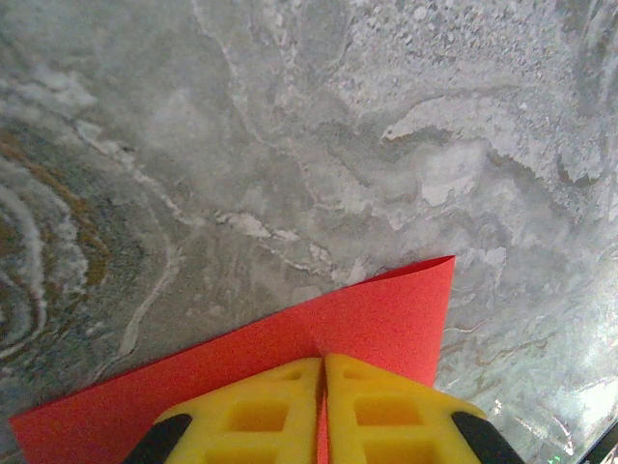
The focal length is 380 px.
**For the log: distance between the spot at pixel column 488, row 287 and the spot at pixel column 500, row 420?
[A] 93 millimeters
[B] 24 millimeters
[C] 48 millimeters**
[A] 93 millimeters

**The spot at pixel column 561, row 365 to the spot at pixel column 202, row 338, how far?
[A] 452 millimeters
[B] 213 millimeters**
[B] 213 millimeters

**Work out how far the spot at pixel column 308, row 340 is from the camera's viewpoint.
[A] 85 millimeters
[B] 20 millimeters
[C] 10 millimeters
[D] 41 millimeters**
[A] 85 millimeters

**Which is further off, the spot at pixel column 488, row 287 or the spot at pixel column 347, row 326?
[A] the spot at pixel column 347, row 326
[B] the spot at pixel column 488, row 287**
[B] the spot at pixel column 488, row 287

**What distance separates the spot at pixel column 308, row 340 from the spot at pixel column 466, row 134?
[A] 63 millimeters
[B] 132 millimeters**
[A] 63 millimeters

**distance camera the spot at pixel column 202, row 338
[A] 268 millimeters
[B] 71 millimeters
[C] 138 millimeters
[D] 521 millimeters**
[B] 71 millimeters

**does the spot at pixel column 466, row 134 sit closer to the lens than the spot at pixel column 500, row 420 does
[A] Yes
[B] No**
[A] Yes

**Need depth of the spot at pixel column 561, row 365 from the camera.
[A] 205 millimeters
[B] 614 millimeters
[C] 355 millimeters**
[A] 205 millimeters

